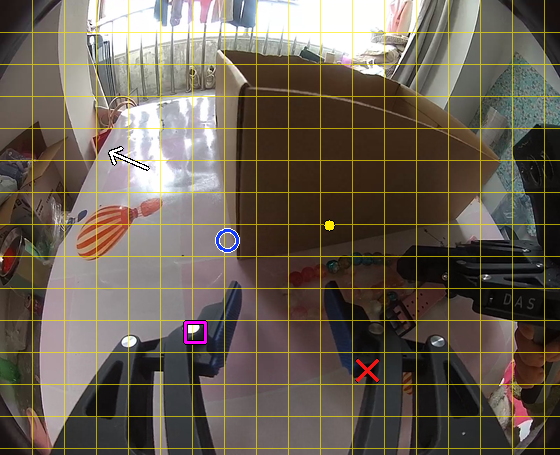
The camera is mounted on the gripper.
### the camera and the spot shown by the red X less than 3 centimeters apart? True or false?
False.

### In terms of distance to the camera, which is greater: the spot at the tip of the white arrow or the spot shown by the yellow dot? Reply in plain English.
The spot at the tip of the white arrow is more distant.

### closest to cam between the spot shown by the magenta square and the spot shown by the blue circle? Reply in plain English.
That would be the spot shown by the magenta square.

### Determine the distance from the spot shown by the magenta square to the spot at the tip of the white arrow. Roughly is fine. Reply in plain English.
My estimate is 29 centimeters.

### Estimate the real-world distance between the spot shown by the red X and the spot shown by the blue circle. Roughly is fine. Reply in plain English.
Close to 13 centimeters.

